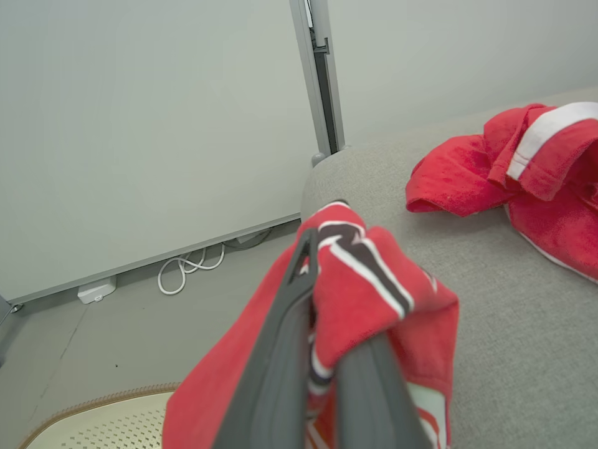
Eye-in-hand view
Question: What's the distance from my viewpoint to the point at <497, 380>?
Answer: 0.182m.

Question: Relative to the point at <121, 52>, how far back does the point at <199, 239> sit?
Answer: 0.270m.

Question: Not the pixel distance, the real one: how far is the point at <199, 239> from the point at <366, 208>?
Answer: 0.641m.

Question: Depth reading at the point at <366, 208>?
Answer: 0.359m.

